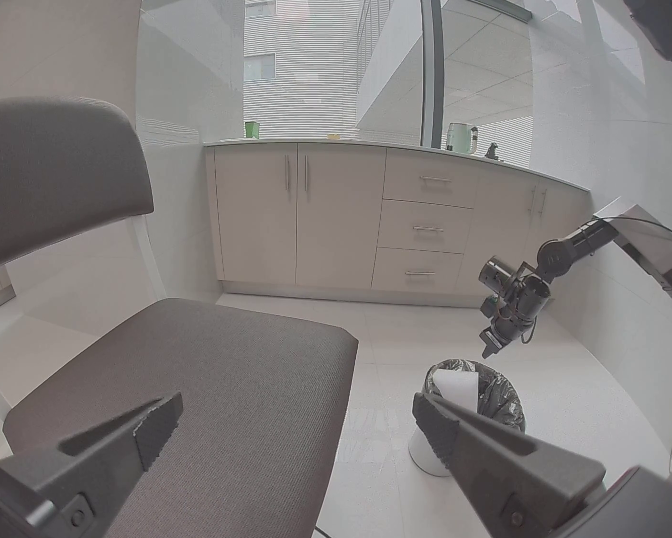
Q1. Can you tell me whether the spot at column 82, row 181 or the spot at column 212, row 453 is closer to the camera?
A1. The spot at column 212, row 453.

Q2. Work out how far the spot at column 93, row 118 is from the camera's viewpoint. Answer in cm. A rough figure will do.
A2. 22 centimetres.

Q3. Could you estimate how far the spot at column 274, row 501 is from the camera? Answer in cm. A rough figure will do.
A3. 14 centimetres.

Q4. The spot at column 469, row 128 is how far from the camera? Answer in cm. A rough figure will do.
A4. 124 centimetres.

Q5. Estimate the distance that separates the spot at column 274, row 501 and the spot at column 469, row 128. Answer in cm. A rough figure will do.
A5. 167 centimetres.

